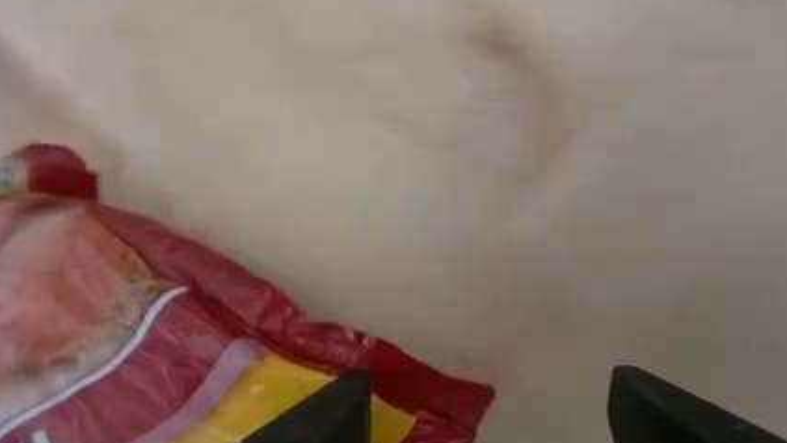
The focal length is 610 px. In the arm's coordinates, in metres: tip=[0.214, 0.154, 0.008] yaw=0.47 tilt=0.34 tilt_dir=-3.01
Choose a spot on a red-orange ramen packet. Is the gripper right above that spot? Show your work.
Red-orange ramen packet: at (103, 352)
Where the gripper would land: (507, 360)
Offset right in the image ≈ -0.067 m
Offset up in the image ≈ 0.006 m
Image right, in the arm's axes = (cos(yaw), sin(yaw)) = (cos(0.47), sin(0.47)) = (0.892, 0.453)
Image up, in the arm's axes = (-sin(yaw), cos(yaw)) = (-0.453, 0.892)
Move = offset right * image right + offset up * image up = -0.067 * (0.892, 0.453) + 0.006 * (-0.453, 0.892) = (-0.062, -0.025) m
Target = tip + move = (0.214, 0.154) + (-0.062, -0.025) = (0.152, 0.129) m
Distance to move = sqrt((-0.062)^2 + (-0.025)^2) = 0.067 m
Lined up (within 0.02 m)? 0.067 >= 0.02, so no
